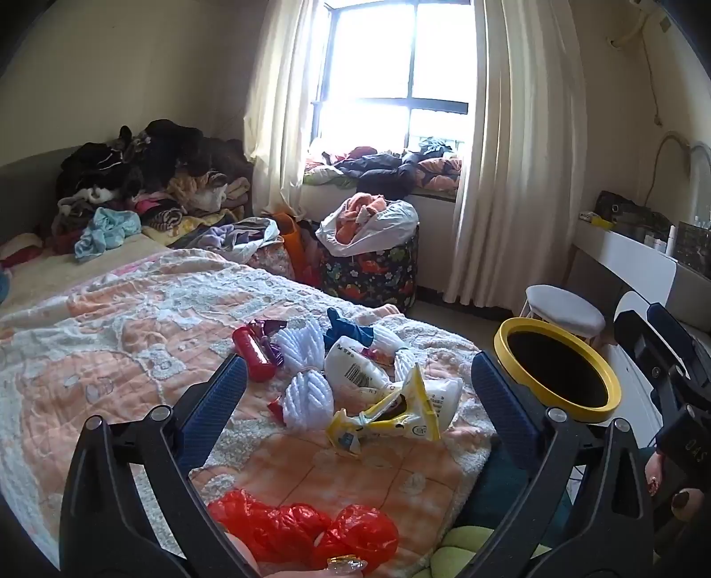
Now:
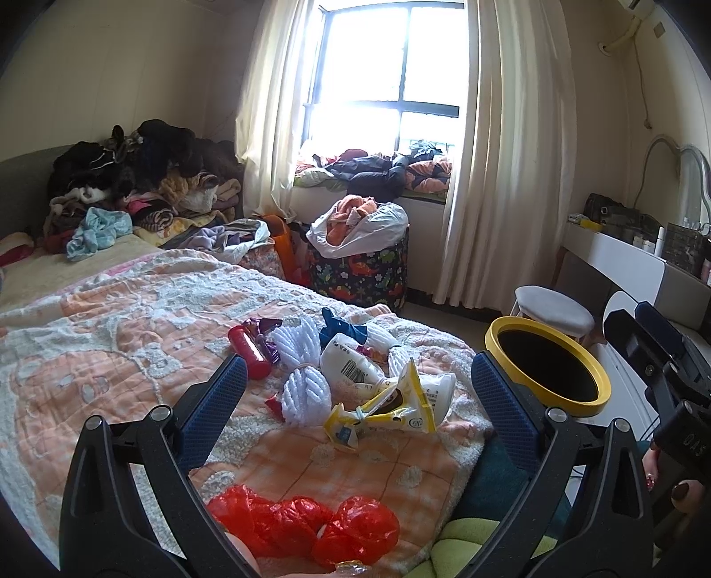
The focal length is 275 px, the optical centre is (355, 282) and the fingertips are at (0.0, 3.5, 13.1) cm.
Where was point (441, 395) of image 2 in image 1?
[447, 402]
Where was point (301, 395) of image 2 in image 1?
[302, 399]
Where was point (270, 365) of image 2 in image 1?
[274, 368]
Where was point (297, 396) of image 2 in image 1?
[299, 400]
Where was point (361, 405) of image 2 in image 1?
[365, 410]
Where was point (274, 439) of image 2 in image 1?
[276, 443]
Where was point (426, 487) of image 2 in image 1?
[429, 494]
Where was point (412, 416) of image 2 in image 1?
[416, 423]
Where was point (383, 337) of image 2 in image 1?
[390, 339]
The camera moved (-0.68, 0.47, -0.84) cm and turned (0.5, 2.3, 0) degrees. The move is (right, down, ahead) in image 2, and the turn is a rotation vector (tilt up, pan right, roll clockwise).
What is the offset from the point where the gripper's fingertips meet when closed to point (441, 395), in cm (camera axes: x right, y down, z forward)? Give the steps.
Same point in image 1: (447, 402)
Lens distortion: too large to triangulate
Depth ≈ 26.2 cm
Right of the camera ≈ 9.1 cm
Down from the camera ≈ 11.9 cm
From the fingertips = (right, down, depth) - fingertips = (9.1, 11.9, 26.2) - (0.0, 3.5, 13.1) = (9.1, 8.4, 13.1) cm
If I closed now, would that point be between the fingertips? no
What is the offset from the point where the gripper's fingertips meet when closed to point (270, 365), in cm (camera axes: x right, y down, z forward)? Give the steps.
Same point in image 1: (274, 368)
Lens distortion: small
Without the rotation = (274, 368) rotated by (-0.5, -2.3, 0) degrees = (262, 372)
Parallax in x = 262 - 270 = -8 px, too small to triangulate
Depth ≈ 32.0 cm
Right of the camera ≈ -10.5 cm
Down from the camera ≈ 10.3 cm
From the fingertips = (right, down, depth) - fingertips = (-10.5, 10.3, 32.0) - (0.0, 3.5, 13.1) = (-10.5, 6.8, 18.9) cm
If I closed now, would that point be between the fingertips? no
